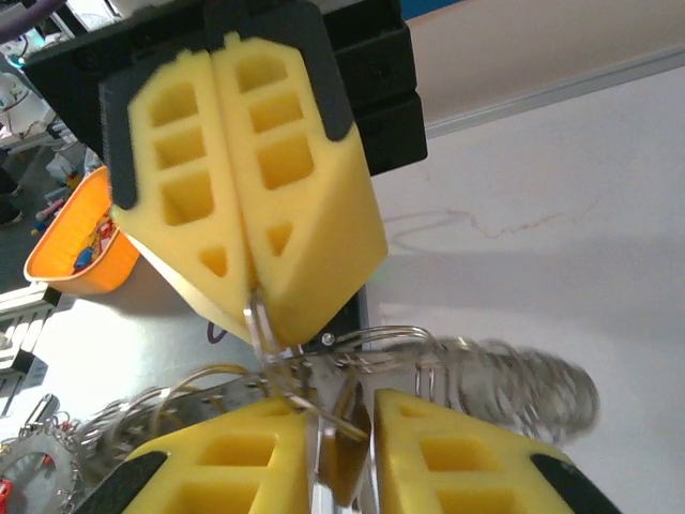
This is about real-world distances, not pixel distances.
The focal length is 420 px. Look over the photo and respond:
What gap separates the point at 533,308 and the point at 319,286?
1.316ft

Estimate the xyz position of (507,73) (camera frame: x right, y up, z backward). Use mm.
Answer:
(264, 289, -657)

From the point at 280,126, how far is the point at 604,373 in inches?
15.69

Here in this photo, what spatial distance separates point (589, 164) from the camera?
0.504 metres

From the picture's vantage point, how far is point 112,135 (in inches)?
3.43

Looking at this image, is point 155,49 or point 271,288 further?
point 155,49

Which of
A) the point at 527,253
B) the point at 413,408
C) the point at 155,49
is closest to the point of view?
the point at 413,408

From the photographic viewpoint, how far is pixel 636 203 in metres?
0.454

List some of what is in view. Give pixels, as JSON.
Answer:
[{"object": "brassy key", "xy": [343, 463]}]

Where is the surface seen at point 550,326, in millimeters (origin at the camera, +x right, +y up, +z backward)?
(205, -67, -407)

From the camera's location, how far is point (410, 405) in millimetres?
81

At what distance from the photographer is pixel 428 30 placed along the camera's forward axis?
597 mm

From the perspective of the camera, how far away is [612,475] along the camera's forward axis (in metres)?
0.324

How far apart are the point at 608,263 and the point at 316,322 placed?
17.47 inches

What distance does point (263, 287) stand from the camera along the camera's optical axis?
7.0cm

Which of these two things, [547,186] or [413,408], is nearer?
[413,408]

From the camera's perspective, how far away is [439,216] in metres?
0.529

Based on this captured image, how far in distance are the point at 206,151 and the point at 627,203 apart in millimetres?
510
